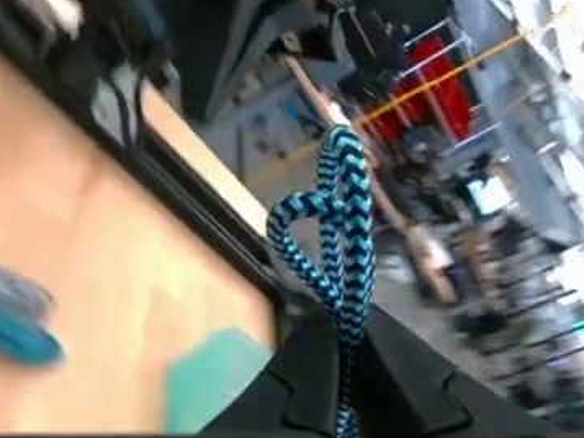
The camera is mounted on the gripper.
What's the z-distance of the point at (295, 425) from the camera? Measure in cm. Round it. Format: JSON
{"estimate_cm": 6}

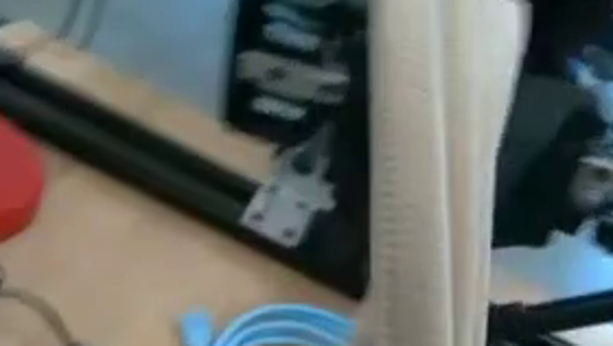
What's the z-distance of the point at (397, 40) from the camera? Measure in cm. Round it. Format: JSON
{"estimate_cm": 7}

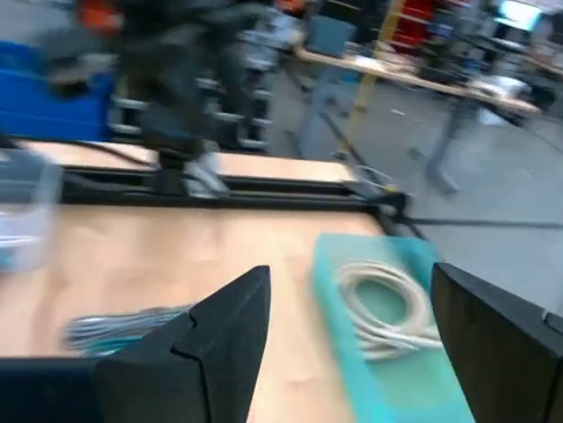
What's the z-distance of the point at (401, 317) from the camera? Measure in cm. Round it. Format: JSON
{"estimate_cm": 51}

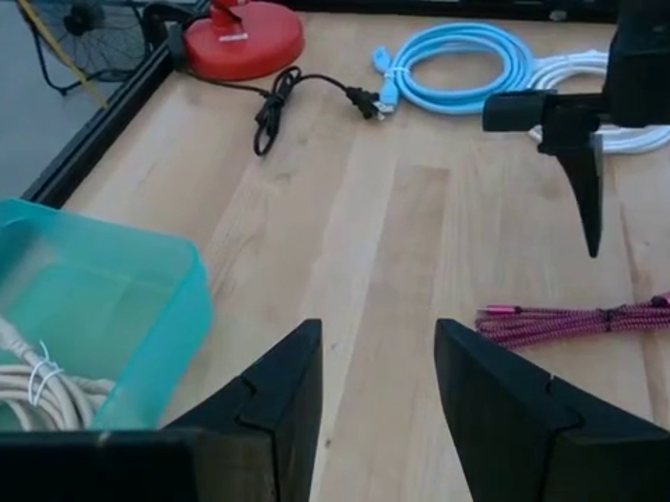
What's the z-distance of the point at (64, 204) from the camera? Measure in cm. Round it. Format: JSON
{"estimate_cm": 43}

